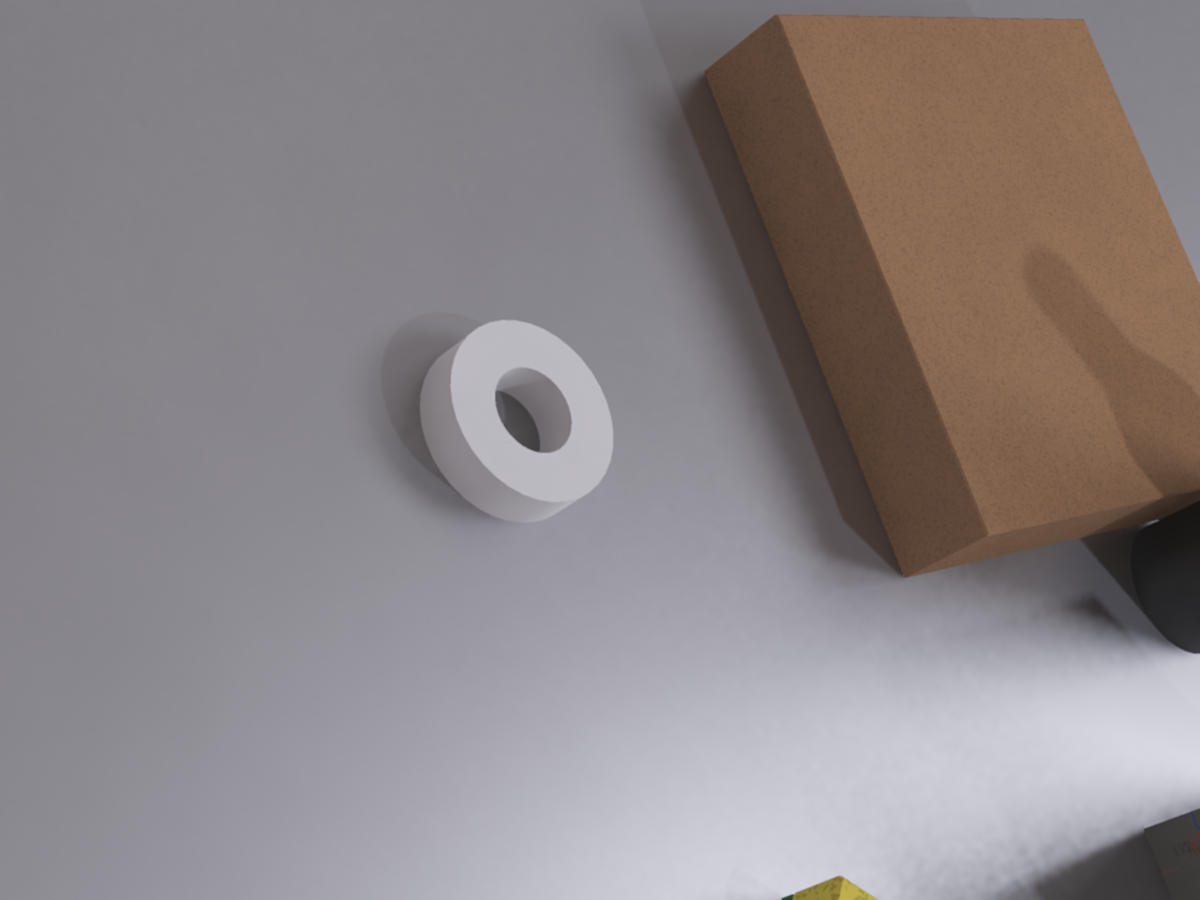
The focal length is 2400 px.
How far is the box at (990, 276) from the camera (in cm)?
98.2
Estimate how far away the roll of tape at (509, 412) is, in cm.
80.8
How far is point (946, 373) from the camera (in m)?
0.916
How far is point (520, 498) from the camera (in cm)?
80.1
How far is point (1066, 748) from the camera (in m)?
0.944
